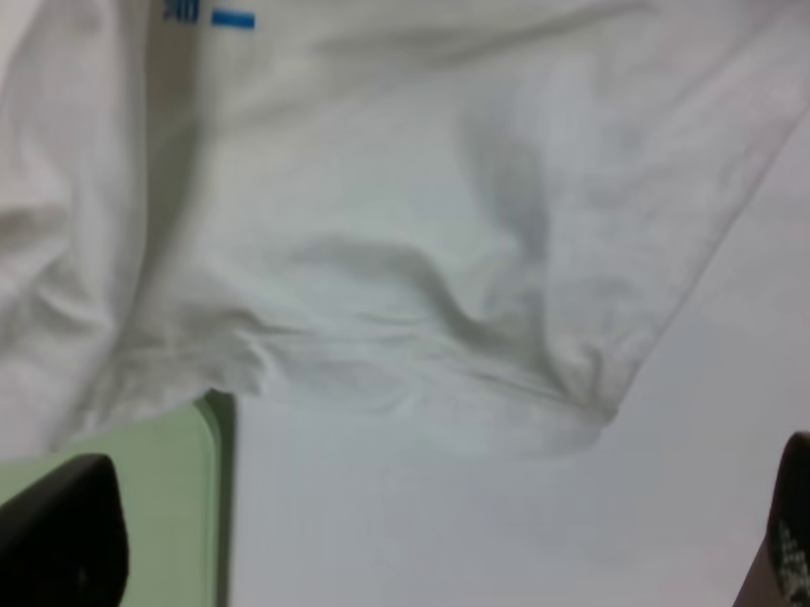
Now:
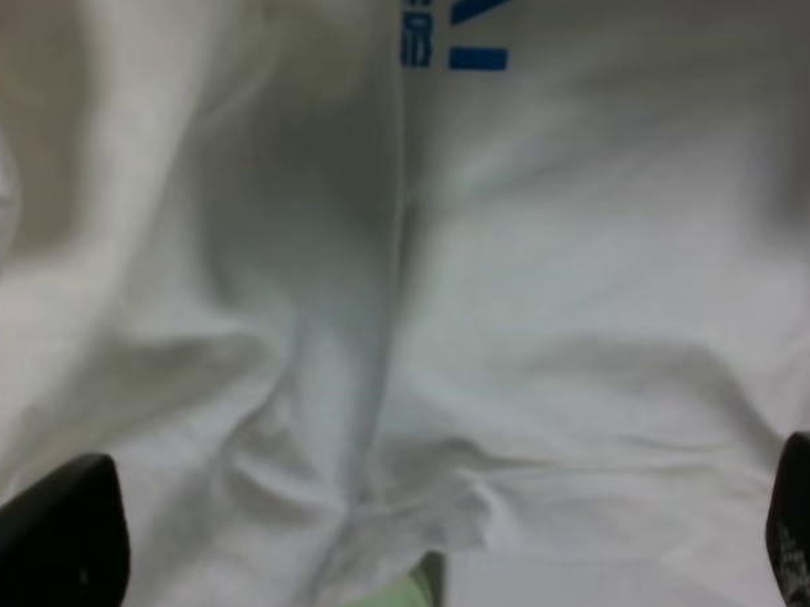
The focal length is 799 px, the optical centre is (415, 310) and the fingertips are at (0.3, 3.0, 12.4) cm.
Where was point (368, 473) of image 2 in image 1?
[159, 324]
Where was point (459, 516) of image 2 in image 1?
[236, 365]
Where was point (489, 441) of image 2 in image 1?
[263, 312]
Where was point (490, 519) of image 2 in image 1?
[264, 371]
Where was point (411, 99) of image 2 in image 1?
[185, 45]
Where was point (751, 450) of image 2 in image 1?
[445, 325]
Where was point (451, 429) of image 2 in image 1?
[235, 302]
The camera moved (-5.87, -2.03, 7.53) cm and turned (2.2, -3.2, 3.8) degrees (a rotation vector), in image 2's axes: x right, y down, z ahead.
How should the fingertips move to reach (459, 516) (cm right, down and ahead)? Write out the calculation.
Same point in image 1: (236, 365)
Lens distortion: small
Without the rotation = (236, 365) rotated by (-2.2, 3.2, -3.8) degrees = (287, 405)
Disparity in x = 287 − 459 = -172 px
Pixels from centre = 287 − 415 = -128 px
Depth = (focal length × move right − pixels from centre × move ahead) ÷ disparity = (799 × (-5.87) − (-128) × 7.53) ÷ (-172) = (-4690.13 − (-963.84)) ÷ (-172) = -3726.29 ÷ (-172) = 21.7 cm
Right of the camera = (x − centre x) × depth ÷ focal length = (459 − 415) × 21.7 ÷ 799 = 1.2 cm
Down from the camera = (y − centre y) × depth ÷ focal length = (516 − 310) × 21.7 ÷ 799 = 5.6 cm
From the fingertips = (right, down, depth) − fingertips = (1.2, 5.6, 21.7) − (0.3, 3.0, 12.4) = (0.9, 2.6, 9.3) cm
Between the fingers? no
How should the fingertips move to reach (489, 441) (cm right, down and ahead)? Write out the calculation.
Same point in image 1: (263, 312)
Lens distortion: small
Without the rotation = (263, 312) rotated by (-2.2, 3.2, -3.8) degrees = (310, 351)
Disparity in x = 310 − 489 = -179 px
Pixels from centre = 310 − 415 = -105 px
Depth = (focal length × move right − pixels from centre × move ahead) ÷ disparity = (799 × (-5.87) − (-105) × 7.53) ÷ (-179) = (-4690.13 − (-790.65)) ÷ (-179) = -3899.48 ÷ (-179) = 21.8 cm
Right of the camera = (x − centre x) × depth ÷ focal length = (489 − 415) × 21.8 ÷ 799 = 2.0 cm
Down from the camera = (y − centre y) × depth ÷ focal length = (441 − 310) × 21.8 ÷ 799 = 3.6 cm
From the fingertips = (right, down, depth) − fingertips = (2.0, 3.6, 21.8) − (0.3, 3.0, 12.4) = (1.7, 0.6, 9.4) cm
Between the fingers? no
